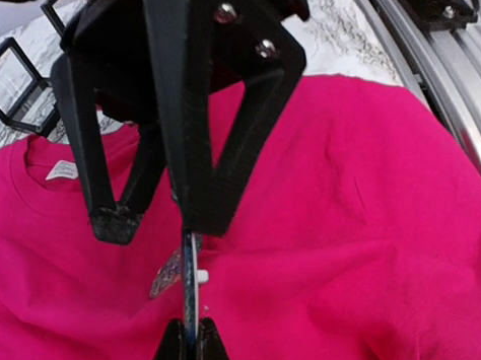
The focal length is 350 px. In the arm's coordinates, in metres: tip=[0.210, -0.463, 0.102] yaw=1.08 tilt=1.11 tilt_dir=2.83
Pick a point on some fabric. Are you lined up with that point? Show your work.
Fabric: at (362, 269)
Where the gripper would land, going straight down: (191, 334)
Error right in the image: about 0.061 m
Error up in the image: about 0.027 m
Image right, in the arm's axes = (cos(yaw), sin(yaw)) = (cos(1.08), sin(1.08)) = (0.471, 0.882)
Image up, in the arm's axes = (-sin(yaw), cos(yaw)) = (-0.882, 0.471)
Move = error right * image right + error up * image up = 0.061 * (0.471, 0.882) + 0.027 * (-0.882, 0.471) = (0.005, 0.067) m
Target = tip + move = (0.210, -0.463) + (0.005, 0.067) = (0.215, -0.396) m
Length of the move = sqrt(0.005^2 + 0.067^2) = 0.067 m
Lined up (within 0.02 m)? 0.067 >= 0.02, so no
